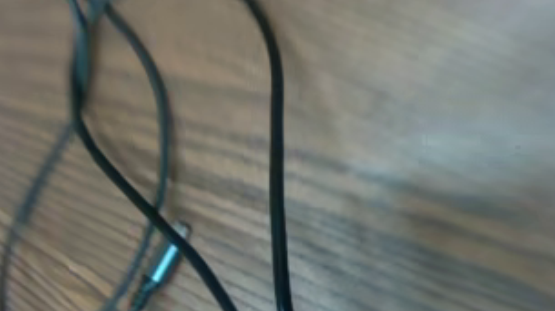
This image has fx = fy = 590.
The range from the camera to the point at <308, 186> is 25 centimetres.
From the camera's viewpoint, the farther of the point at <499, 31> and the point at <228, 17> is the point at <228, 17>.
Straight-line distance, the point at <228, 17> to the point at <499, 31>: 12 centimetres.
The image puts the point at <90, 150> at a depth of 30 centimetres.
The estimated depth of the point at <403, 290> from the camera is 24 centimetres.
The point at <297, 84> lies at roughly 25 centimetres from the camera.
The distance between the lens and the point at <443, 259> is 23 centimetres.
